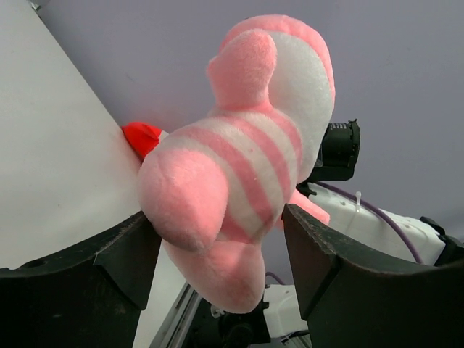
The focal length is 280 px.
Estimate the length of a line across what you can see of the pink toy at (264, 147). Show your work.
Actual span: about 13.9 cm
Edges: (182, 272), (328, 51)
Span in pixels = sqrt((328 - 182)^2 + (272 - 51)^2) = 265 px
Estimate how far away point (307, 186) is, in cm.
36.1
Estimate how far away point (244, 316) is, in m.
0.42
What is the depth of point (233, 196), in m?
0.13
